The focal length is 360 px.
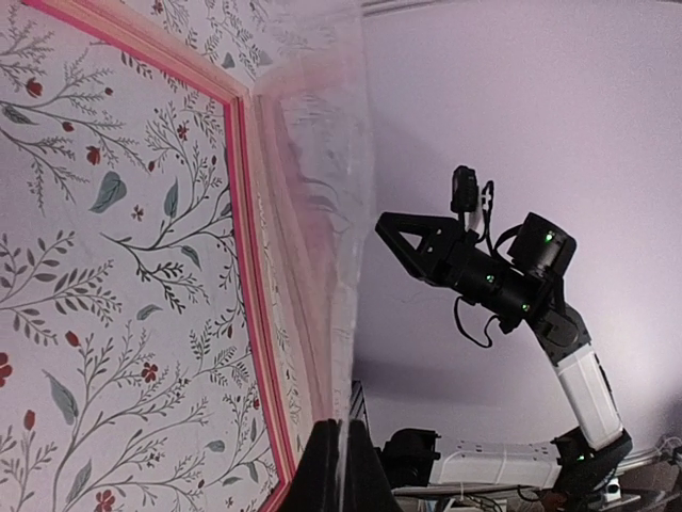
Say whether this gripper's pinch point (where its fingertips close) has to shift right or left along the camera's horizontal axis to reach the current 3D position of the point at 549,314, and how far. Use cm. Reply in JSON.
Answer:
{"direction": "right", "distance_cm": 24.0}

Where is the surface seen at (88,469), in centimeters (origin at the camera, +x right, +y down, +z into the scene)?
(-13.2, 11.6, 13.7)

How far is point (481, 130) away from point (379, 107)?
0.620 ft

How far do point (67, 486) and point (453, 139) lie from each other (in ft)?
2.21

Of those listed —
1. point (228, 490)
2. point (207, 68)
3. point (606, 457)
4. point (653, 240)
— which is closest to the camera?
point (228, 490)

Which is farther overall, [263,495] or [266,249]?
[266,249]

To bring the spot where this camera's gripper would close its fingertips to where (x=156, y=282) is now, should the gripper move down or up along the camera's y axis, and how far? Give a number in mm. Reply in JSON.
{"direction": "up", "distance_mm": 31}

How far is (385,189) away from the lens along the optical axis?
2.103 ft

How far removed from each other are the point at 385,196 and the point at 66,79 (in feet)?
1.79

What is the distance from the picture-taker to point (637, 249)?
0.53 m

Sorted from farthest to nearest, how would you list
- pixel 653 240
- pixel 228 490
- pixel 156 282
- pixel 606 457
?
pixel 653 240, pixel 606 457, pixel 228 490, pixel 156 282

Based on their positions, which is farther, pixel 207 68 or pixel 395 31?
pixel 395 31

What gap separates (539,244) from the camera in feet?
1.20

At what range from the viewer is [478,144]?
59.4 cm

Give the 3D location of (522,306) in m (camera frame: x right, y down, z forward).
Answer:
(0.212, 0.064, 0.376)

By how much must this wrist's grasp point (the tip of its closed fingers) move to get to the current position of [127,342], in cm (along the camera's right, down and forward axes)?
(-12.6, 0.3, 9.4)

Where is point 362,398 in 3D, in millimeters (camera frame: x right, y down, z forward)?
(51, 302, 704)

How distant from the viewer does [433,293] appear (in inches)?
25.28

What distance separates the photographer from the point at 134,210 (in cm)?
20.8

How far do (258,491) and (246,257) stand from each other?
226 millimetres

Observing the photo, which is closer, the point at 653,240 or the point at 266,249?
the point at 266,249

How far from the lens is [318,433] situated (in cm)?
8.3

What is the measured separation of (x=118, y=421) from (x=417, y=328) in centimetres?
56.2

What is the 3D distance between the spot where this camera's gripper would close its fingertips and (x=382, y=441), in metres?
0.71

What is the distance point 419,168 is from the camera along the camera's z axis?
624 millimetres

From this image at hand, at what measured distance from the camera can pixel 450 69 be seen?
591mm

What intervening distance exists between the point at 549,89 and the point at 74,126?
0.70 metres
